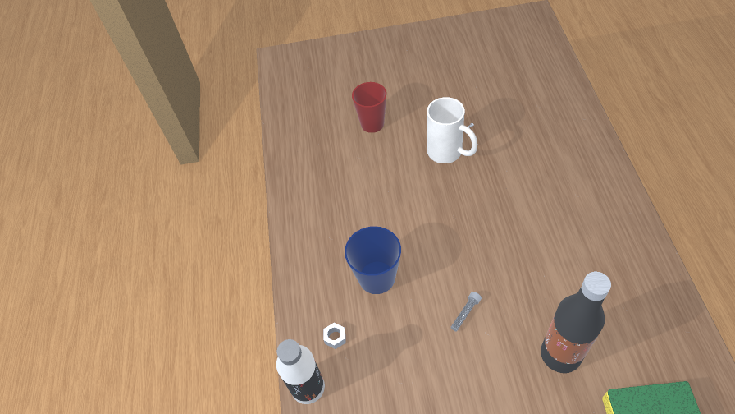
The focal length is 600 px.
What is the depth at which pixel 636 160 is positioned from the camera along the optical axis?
199.1 centimetres

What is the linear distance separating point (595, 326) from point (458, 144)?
43.5 centimetres

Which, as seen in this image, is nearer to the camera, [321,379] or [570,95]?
[321,379]

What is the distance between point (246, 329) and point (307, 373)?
1020 mm

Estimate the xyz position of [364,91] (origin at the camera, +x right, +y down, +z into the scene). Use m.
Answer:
(-0.005, -0.219, 1.139)

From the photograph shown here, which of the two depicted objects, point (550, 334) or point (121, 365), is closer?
point (550, 334)

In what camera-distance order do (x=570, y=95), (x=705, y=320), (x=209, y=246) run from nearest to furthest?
(x=705, y=320), (x=570, y=95), (x=209, y=246)

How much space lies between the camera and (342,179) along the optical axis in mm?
1107

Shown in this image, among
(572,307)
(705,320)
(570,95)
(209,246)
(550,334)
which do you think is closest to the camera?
(572,307)

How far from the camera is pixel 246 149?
2.16 meters

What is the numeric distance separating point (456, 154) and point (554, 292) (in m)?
0.30

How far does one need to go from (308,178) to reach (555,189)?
0.45 meters

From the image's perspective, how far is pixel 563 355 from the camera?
82.2 cm

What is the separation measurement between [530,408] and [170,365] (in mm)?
1196

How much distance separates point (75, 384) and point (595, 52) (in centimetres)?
211.4

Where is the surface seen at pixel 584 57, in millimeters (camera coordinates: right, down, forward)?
(825, -566, 2277)

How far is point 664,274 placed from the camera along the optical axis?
94.8 centimetres

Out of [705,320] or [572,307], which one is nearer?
[572,307]

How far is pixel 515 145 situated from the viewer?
1118 millimetres

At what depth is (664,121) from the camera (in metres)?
2.07

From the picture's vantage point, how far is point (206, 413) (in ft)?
5.38

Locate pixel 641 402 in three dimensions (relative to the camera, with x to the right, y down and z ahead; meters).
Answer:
(0.370, 0.264, 0.809)

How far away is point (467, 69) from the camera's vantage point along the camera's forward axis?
4.068 feet
